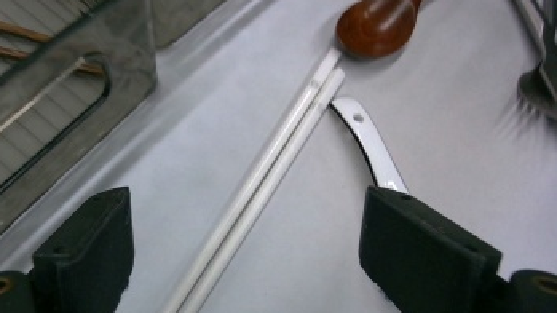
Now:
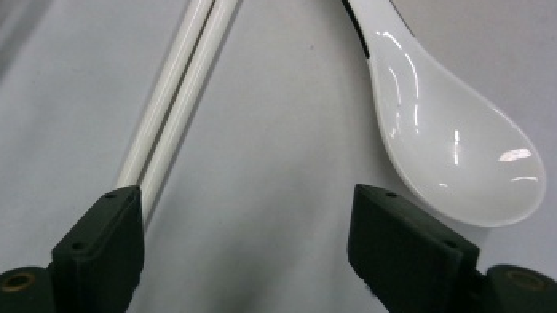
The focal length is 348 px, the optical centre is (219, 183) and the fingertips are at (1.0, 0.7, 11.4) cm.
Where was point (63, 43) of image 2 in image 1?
[181, 149]
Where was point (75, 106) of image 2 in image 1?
[181, 191]
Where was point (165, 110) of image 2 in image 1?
[243, 206]
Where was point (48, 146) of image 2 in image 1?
[156, 215]
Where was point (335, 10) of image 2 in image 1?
[360, 165]
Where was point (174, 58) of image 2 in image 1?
[258, 170]
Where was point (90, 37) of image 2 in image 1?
[200, 148]
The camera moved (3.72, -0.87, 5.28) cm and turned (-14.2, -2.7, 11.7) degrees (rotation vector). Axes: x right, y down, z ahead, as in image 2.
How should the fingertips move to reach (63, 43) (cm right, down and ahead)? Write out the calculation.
Same point in image 1: (181, 149)
Lens distortion: small
Without the rotation = (181, 149) rotated by (14.2, 2.7, -11.7) degrees = (180, 66)
Disparity in x = 180 − 63 = 117 px
Pixels from centre = 180 − 219 = -39 px
Depth = (focal length × move right − pixels from centre × move ahead) ÷ disparity = (348 × 3.72 − (-39) × 5.28) ÷ 117 = (1294.56 − (-205.92)) ÷ 117 = 1500.48 ÷ 117 = 12.8 cm
Right of the camera = (x − centre x) × depth ÷ focal length = (63 − 219) × 12.8 ÷ 348 = -5.7 cm
Down from the camera = (y − centre y) × depth ÷ focal length = (43 − 183) × 12.8 ÷ 348 = -5.1 cm
From the fingertips = (right, down, depth) − fingertips = (-5.7, -5.1, 12.8) − (1.0, 0.7, 11.4) = (-6.7, -5.8, 1.4) cm
Between the fingers? no
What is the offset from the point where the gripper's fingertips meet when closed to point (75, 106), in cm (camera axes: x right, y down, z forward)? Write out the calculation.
Same point in image 1: (181, 191)
Lens distortion: small
Without the rotation = (181, 191) rotated by (14.2, 2.7, -11.7) degrees = (190, 110)
Disparity in x = 190 − 75 = 115 px
Pixels from centre = 190 − 219 = -29 px
Depth = (focal length × move right − pixels from centre × move ahead) ÷ disparity = (348 × 3.72 − (-29) × 5.28) ÷ 115 = (1294.56 − (-153.12)) ÷ 115 = 1447.68 ÷ 115 = 12.6 cm
Right of the camera = (x − centre x) × depth ÷ focal length = (75 − 219) × 12.6 ÷ 348 = -5.2 cm
Down from the camera = (y − centre y) × depth ÷ focal length = (106 − 183) × 12.6 ÷ 348 = -2.8 cm
From the fingertips = (right, down, depth) − fingertips = (-5.2, -2.8, 12.6) − (1.0, 0.7, 11.4) = (-6.2, -3.5, 1.2) cm
Between the fingers? no
